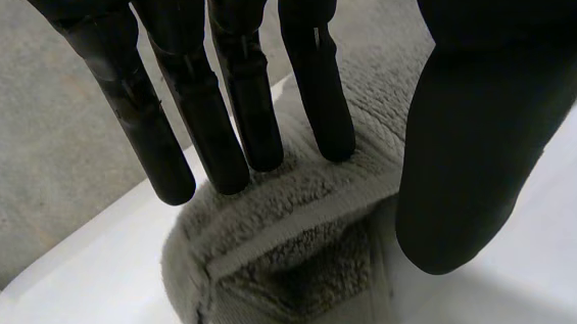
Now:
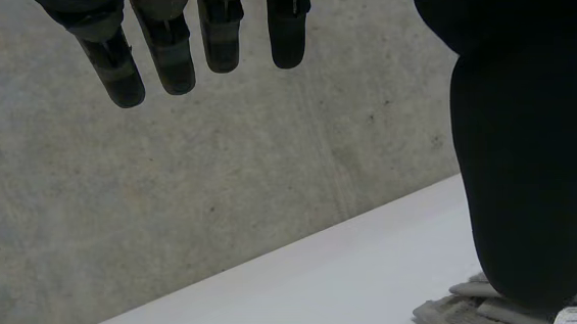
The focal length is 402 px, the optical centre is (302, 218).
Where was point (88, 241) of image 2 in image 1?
[39, 142]
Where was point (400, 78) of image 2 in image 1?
out of view
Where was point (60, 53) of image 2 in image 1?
out of view
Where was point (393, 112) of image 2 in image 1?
out of view
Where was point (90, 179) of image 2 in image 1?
[13, 70]
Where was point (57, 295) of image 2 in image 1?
[29, 207]
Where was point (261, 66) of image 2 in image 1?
out of view
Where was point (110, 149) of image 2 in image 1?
[22, 29]
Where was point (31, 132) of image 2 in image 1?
out of view
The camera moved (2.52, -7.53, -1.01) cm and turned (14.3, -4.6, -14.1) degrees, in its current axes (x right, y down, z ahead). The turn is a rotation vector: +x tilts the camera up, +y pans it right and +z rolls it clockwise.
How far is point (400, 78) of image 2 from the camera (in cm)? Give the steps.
Same point in image 1: out of view, so can't triangulate
Depth: about 70.3 cm
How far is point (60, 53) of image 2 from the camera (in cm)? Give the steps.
Same point in image 1: out of view, so can't triangulate
Depth: about 55.1 cm
